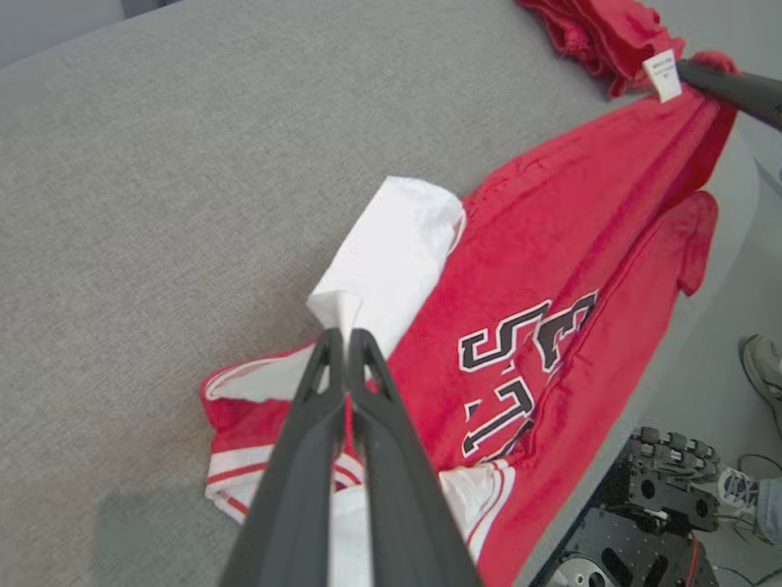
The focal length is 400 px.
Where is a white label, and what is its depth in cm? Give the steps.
Pixel: (661, 72)
Opposite edges: (656, 54), (675, 96)
Apparent size = sqrt((675 - 656)^2 + (96 - 54)^2) = 46 px
Physical size: about 3.2 cm
Distance = focal length * physical size / apparent size = 400 * 3.2 / 46 = 27.8 cm
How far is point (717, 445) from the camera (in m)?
0.809
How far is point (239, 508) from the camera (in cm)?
19.4
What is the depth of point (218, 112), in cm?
28.1
